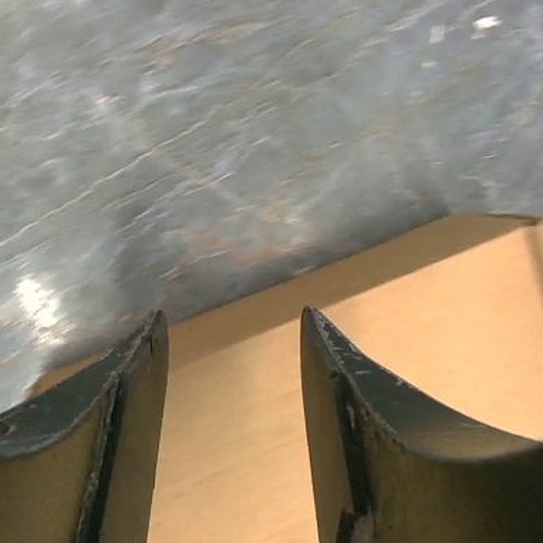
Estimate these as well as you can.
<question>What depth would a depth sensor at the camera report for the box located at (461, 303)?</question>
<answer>18.4 centimetres</answer>
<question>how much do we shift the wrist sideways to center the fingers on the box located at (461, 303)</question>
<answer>right by 7.5 centimetres</answer>
